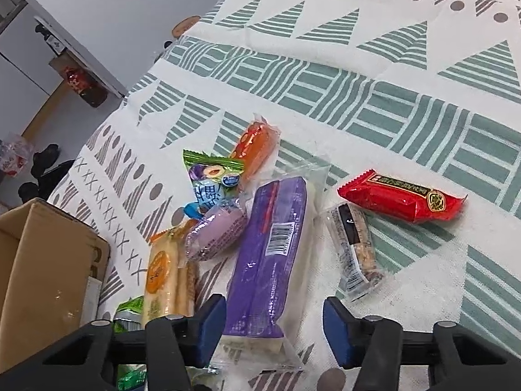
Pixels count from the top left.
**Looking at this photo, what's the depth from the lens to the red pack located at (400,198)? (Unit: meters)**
0.179 m

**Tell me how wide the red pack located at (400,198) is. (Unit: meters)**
0.022 m

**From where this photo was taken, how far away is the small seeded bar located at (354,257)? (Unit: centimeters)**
17.9 cm

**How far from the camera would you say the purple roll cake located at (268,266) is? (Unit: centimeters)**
19.3 cm

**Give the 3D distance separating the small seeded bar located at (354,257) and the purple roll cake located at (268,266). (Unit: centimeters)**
4.9 cm

